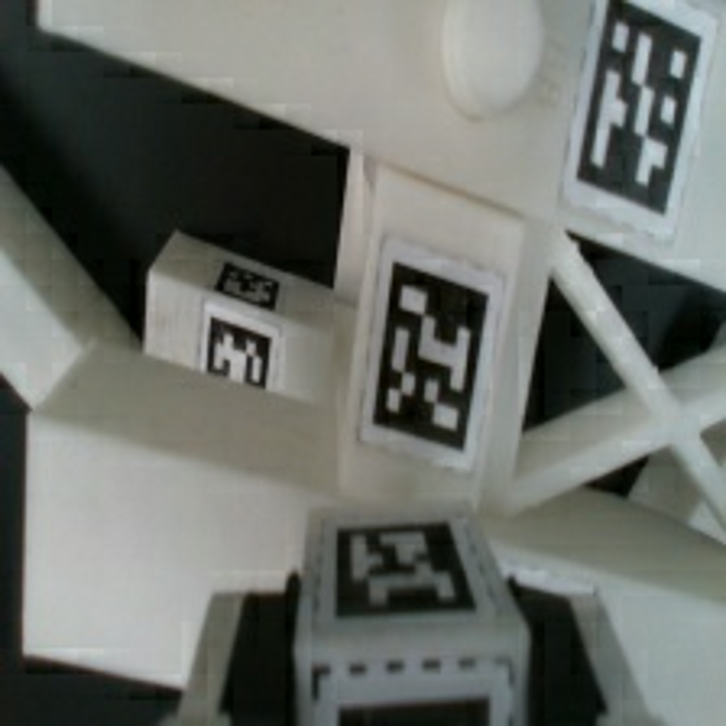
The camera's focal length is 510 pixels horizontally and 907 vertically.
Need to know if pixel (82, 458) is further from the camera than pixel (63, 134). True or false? False.
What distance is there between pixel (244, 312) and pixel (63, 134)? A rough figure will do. 8 centimeters.
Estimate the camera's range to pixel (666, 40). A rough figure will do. 11 centimeters.
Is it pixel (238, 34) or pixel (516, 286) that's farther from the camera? Pixel (516, 286).
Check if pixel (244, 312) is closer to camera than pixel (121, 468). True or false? False.
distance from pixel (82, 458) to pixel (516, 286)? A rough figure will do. 10 centimeters.
